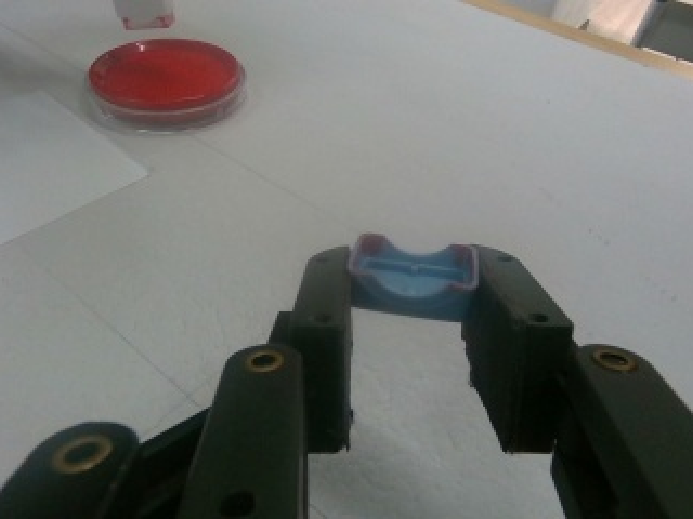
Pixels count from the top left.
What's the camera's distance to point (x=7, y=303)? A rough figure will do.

About 16 cm.

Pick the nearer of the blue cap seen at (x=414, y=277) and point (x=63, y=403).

The closer one is the blue cap seen at (x=414, y=277).

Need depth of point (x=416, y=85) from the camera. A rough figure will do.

29 cm.

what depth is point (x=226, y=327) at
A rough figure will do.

Roughly 16 cm.

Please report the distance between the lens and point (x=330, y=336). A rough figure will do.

That's 6 cm.

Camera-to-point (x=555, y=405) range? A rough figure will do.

I'd say 7 cm.

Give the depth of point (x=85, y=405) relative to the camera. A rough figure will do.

14 cm from the camera.

